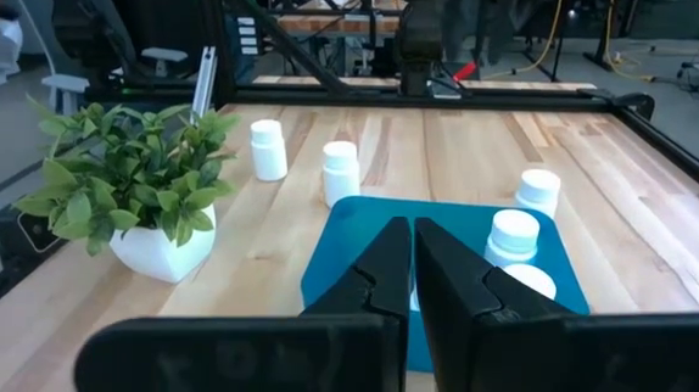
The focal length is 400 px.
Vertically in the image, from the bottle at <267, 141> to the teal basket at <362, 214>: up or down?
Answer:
down
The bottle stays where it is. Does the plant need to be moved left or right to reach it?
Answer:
right
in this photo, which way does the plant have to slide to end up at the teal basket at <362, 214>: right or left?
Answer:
right
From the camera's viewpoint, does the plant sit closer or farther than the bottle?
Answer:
closer
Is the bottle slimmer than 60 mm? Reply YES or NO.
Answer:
YES
